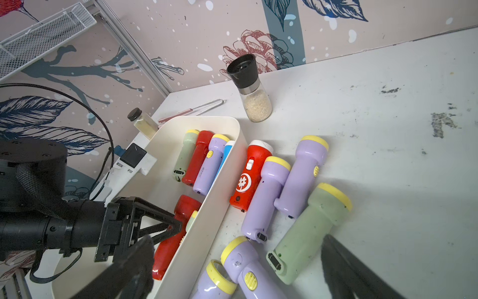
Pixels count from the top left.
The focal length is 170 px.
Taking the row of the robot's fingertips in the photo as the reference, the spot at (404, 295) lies below it.
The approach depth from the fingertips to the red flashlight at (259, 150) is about 0.204 m.
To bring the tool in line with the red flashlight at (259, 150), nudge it right.
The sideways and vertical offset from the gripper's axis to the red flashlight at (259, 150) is 0.037 m right and 0.049 m down.
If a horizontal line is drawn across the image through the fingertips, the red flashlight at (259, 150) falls above it.
